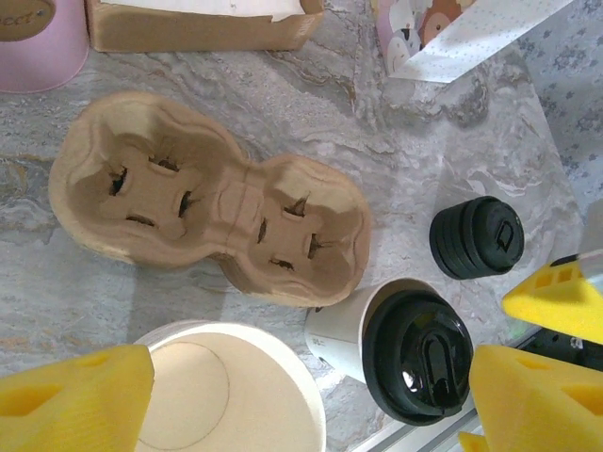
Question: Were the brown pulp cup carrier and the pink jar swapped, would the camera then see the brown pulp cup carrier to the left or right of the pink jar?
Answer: Left.

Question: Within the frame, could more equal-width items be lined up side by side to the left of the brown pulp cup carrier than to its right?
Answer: No.

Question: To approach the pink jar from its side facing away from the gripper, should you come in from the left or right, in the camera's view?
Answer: Left.

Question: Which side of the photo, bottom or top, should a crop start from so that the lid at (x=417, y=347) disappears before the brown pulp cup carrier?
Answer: Bottom.

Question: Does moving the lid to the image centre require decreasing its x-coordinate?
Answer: Yes.

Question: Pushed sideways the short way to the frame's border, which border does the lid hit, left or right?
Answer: Right.

